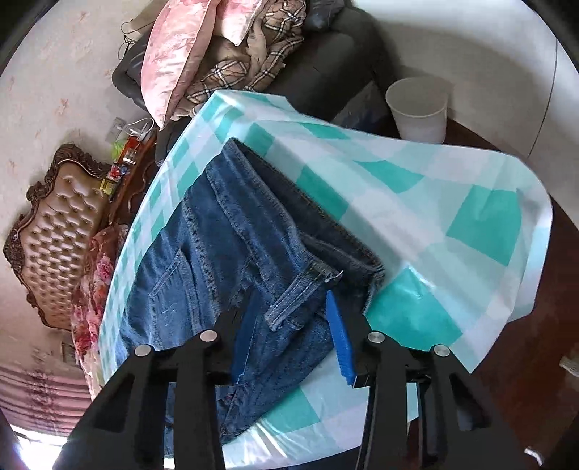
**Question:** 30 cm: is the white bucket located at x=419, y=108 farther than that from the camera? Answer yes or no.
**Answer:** Yes

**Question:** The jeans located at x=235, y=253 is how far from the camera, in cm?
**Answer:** It's about 17.3 cm away.

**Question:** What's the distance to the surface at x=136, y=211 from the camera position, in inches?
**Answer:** Depth: 39.2 in.

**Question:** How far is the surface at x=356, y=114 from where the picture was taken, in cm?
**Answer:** Roughly 67.0 cm.

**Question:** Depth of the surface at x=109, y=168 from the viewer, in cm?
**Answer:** Estimated at 104.8 cm.

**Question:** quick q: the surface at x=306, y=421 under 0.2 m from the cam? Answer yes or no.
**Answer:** Yes

